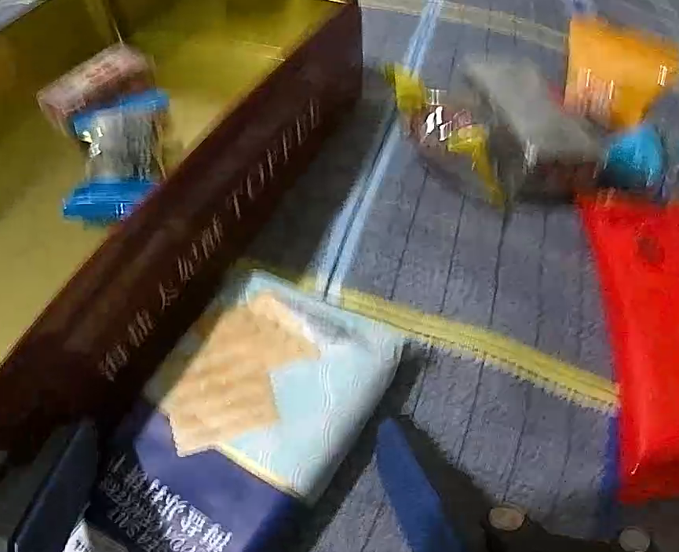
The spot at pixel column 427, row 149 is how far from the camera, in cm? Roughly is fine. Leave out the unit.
17
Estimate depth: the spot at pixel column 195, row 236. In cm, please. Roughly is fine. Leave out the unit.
13
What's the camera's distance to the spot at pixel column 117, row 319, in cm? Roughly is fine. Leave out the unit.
11
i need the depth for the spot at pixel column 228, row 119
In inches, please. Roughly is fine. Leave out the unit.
5
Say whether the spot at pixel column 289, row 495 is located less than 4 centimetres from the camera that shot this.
no
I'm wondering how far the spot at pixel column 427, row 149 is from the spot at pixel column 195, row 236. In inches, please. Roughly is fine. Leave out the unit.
4
